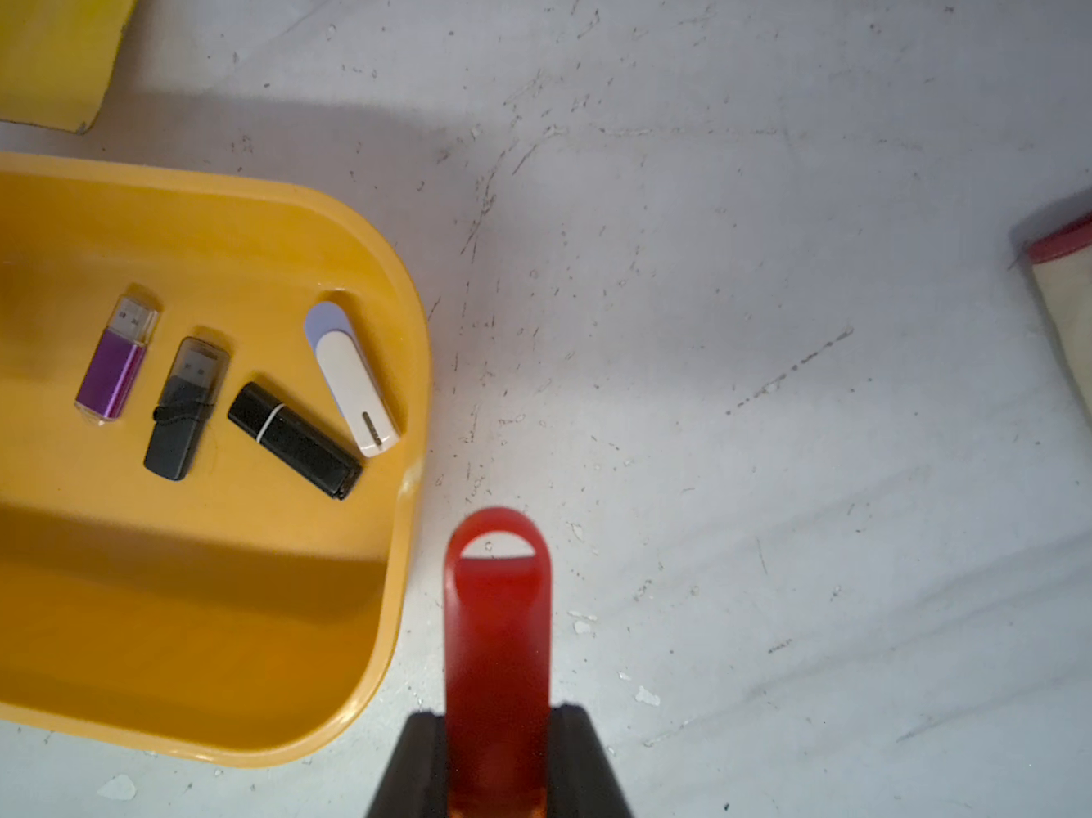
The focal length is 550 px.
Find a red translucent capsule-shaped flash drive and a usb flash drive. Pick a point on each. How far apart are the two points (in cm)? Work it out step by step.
Red translucent capsule-shaped flash drive: at (481, 626), depth ≈ 7.8 cm
Usb flash drive: at (121, 346), depth ≈ 22.7 cm
Offset across the image ≈ 16.2 cm
Depth offset = 22.7 - 7.8 = 14.9 cm
Total distance = √(offset across the image² + depth offset²) = √(16.2² + 14.9²) = 22.0 cm
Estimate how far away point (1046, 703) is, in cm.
20.5
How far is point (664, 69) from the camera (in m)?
0.213
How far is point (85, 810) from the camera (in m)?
0.247
